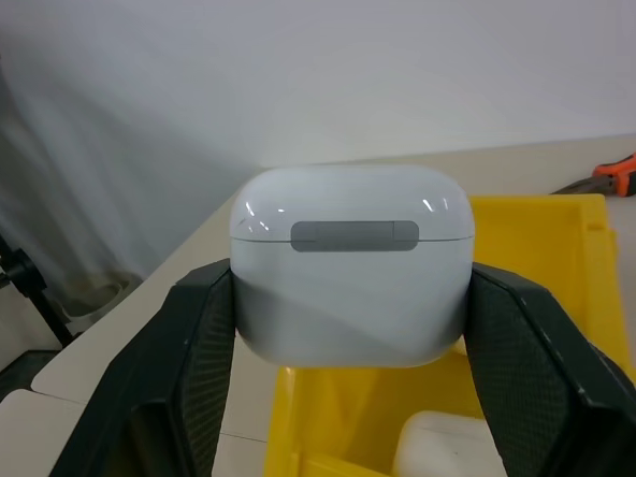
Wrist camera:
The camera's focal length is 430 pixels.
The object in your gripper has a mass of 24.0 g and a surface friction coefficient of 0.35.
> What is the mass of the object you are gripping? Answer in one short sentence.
The object I am gripping has a mass of 24.0 g.
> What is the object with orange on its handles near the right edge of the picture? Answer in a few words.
A pair of pliers
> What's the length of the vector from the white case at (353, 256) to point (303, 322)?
1.8 cm
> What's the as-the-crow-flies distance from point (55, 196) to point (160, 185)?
31.8 cm
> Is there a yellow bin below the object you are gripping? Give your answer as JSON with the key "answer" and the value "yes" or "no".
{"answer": "yes"}
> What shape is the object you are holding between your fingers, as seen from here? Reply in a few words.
A rounded rectangle
